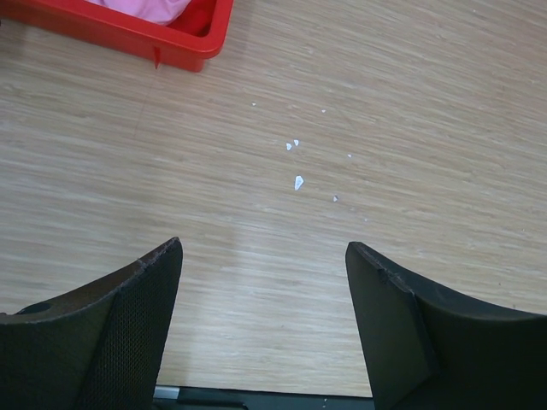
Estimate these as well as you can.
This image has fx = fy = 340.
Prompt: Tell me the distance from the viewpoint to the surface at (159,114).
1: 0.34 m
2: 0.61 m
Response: 1: 0.34 m

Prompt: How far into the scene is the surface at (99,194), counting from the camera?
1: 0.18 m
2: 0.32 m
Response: 2: 0.32 m

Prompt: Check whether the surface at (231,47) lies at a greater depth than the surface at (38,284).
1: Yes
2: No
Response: 1: Yes

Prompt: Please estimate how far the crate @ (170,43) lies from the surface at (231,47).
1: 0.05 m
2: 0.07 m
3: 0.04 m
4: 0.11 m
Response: 4: 0.11 m

